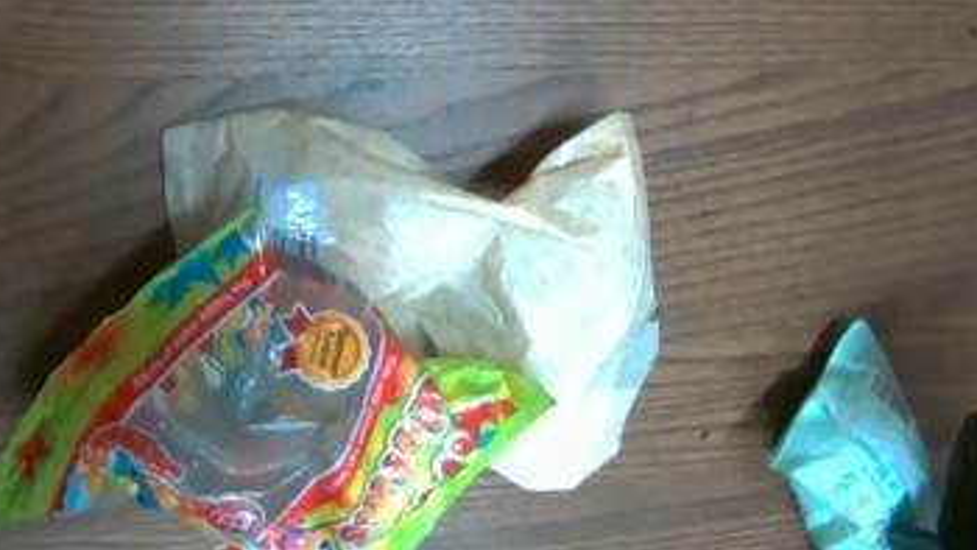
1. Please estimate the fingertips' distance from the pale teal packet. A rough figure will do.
36 cm
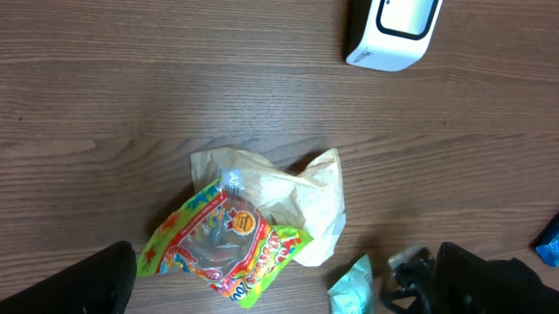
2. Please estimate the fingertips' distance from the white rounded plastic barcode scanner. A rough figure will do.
32 cm
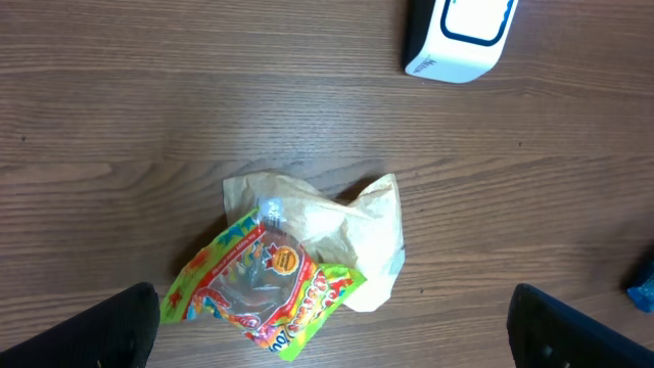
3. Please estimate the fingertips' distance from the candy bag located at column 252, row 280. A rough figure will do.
21 cm
